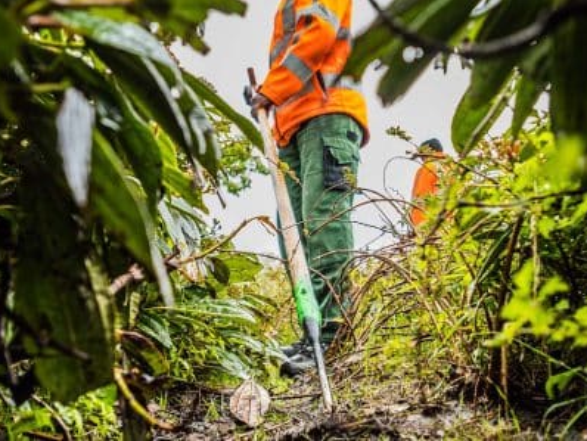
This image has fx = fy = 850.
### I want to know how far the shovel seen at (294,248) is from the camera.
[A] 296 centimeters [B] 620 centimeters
[A]

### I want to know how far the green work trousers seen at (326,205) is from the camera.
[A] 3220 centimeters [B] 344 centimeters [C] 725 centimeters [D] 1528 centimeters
[B]

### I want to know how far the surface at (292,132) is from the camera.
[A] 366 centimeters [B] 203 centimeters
[A]

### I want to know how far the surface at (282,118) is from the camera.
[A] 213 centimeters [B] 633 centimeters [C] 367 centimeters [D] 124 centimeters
[C]

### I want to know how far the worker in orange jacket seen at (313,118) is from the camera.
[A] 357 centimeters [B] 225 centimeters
[A]

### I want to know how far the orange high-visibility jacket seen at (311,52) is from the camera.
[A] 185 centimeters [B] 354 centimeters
[B]

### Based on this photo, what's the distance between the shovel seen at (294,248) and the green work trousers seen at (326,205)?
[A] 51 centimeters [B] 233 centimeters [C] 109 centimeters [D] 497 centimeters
[A]

